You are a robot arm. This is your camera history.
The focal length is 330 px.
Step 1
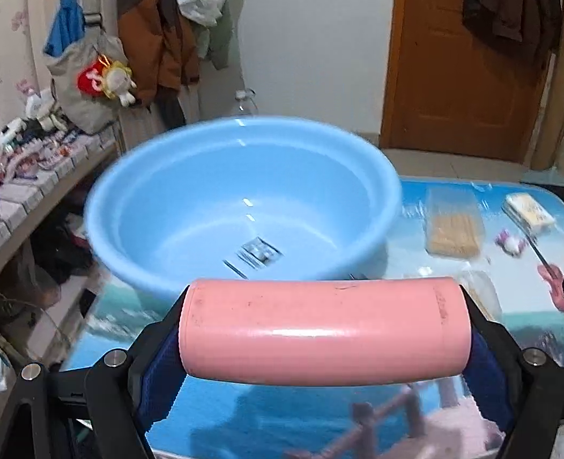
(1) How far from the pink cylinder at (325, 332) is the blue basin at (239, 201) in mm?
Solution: 298 mm
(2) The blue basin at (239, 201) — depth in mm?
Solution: 373 mm
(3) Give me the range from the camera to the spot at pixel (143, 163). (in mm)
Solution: 310 mm
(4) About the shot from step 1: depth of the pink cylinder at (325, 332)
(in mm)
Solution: 88 mm
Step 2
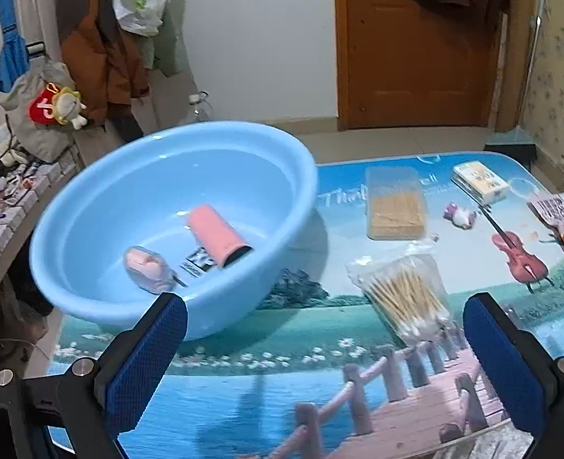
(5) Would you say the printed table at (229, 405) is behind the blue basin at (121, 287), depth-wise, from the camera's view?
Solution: no
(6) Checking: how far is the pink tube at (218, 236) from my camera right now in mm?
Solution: 301 mm
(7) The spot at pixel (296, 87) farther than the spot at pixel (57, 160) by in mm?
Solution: 668 mm
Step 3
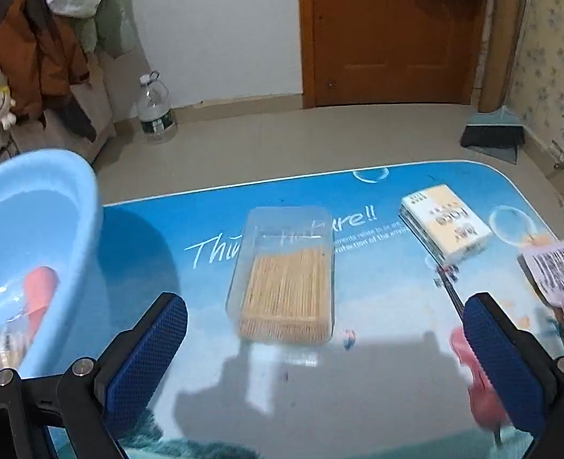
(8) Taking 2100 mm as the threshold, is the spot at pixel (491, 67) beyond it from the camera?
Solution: no
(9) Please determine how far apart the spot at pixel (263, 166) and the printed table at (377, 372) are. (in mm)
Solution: 1134 mm
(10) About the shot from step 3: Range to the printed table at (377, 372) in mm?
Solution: 174 mm
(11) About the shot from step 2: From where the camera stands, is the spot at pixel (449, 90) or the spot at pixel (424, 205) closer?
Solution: the spot at pixel (424, 205)
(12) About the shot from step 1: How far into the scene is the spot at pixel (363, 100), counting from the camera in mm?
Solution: 1543 mm
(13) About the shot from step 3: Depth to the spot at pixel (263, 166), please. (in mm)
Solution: 1253 mm
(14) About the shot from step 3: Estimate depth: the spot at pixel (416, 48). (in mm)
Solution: 1276 mm
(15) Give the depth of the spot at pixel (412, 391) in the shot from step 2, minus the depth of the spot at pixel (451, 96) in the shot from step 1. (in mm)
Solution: -1206 mm
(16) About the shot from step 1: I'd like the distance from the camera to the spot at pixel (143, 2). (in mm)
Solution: 767 mm
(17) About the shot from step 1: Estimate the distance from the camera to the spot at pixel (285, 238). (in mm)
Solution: 337 mm
